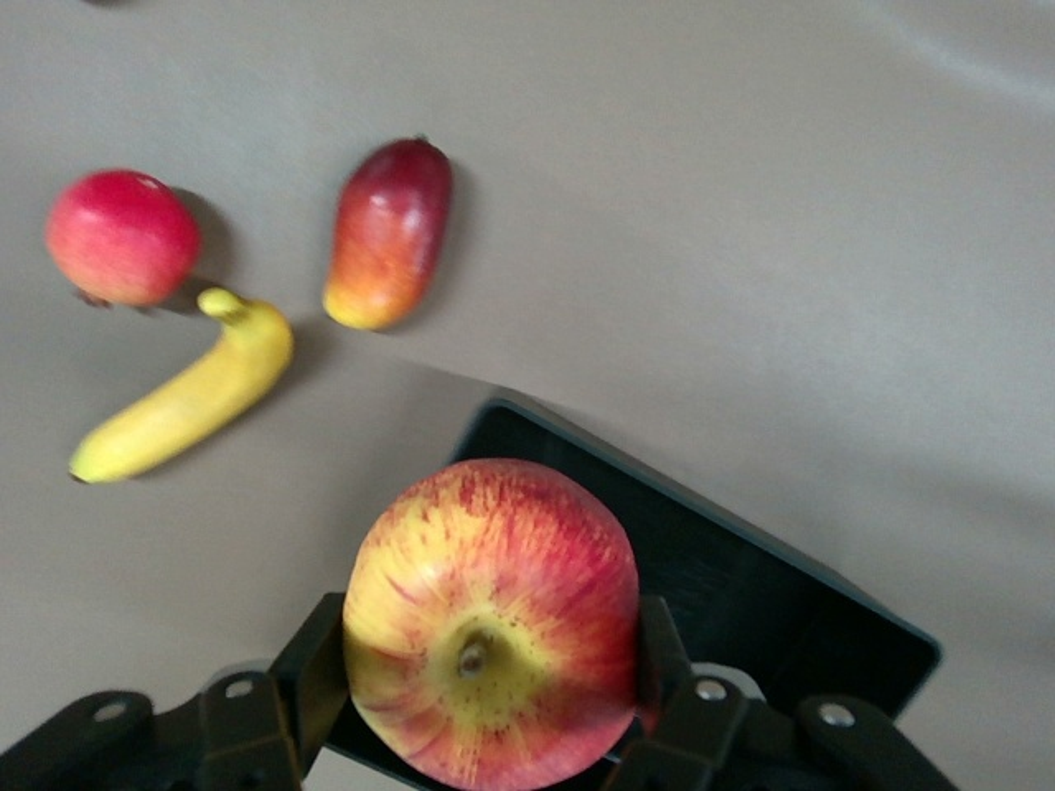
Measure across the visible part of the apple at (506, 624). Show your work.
Physical span ≈ 6.5 cm
Edge pixels: (343, 624), (637, 624)
Span in pixels = 637 - 343 = 294 px
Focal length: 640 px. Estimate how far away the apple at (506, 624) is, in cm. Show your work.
Distance = focal length * physical span / span in pixels = 640 * 6.5 / 294 = 14.1 cm
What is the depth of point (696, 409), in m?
0.450
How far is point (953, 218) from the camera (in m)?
0.426
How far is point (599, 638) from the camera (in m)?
0.135
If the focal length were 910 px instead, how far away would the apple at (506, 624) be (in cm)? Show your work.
Distance = focal length * physical span / span in pixels = 910 * 6.5 / 294 = 20.1 cm
